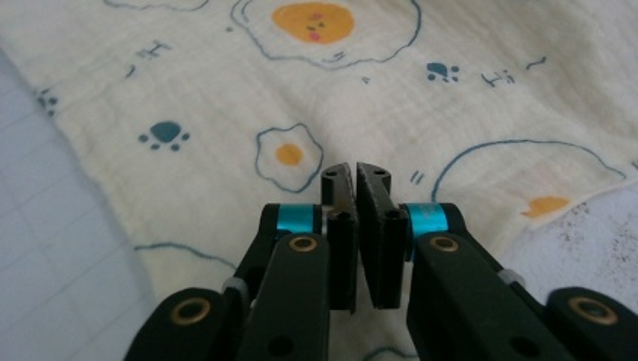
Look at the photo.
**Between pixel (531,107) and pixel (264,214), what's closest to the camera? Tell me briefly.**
Between pixel (531,107) and pixel (264,214), the lens is nearest to pixel (264,214).

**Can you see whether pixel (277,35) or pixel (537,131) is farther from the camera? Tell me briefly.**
Out of pixel (277,35) and pixel (537,131), the one further from the camera is pixel (277,35).

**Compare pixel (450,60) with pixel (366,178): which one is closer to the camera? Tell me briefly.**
Checking pixel (450,60) against pixel (366,178), the one with less depth is pixel (366,178).

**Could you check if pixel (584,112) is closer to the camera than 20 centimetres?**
yes

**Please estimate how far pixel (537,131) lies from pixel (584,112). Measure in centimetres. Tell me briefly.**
The distance separating pixel (537,131) and pixel (584,112) is roughly 2.4 centimetres.

